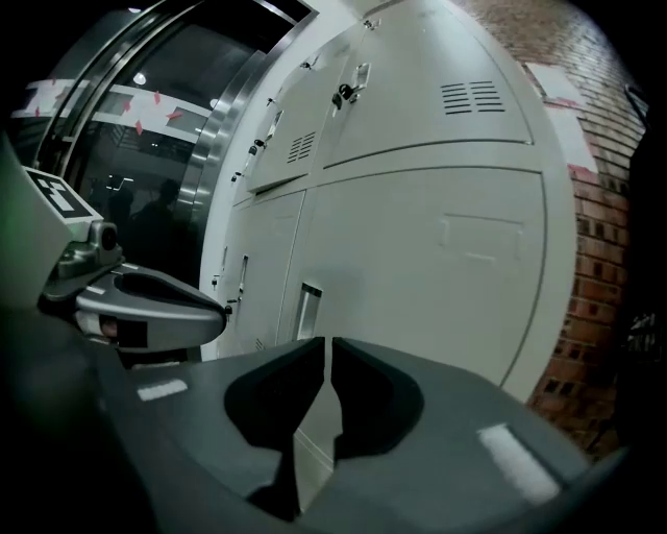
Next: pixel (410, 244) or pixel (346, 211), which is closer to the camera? Pixel (410, 244).
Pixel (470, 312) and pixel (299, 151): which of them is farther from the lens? Pixel (299, 151).
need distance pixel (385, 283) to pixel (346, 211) 0.101 meters.
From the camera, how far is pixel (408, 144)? 0.142 meters.
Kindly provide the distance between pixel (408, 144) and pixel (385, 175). 0.046 meters.
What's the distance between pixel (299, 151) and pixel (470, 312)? 0.370 meters.
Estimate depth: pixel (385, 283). 0.150 meters.
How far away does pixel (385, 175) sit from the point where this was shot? 0.160 meters.
